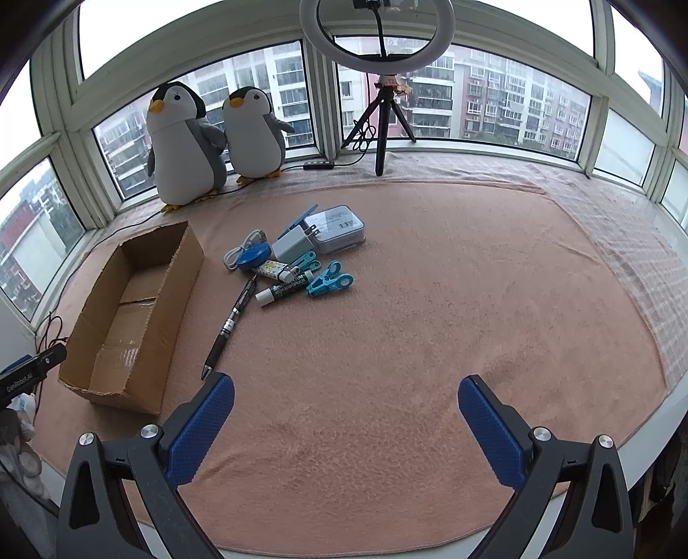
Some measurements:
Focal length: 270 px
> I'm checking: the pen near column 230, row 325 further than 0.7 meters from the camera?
No.
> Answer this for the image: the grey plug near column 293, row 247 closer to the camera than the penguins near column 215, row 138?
Yes.
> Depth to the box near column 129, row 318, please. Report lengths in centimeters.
29.9
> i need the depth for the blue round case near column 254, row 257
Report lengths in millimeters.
322
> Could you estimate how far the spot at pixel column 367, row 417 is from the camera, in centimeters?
21.3
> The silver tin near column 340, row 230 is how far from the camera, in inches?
13.3
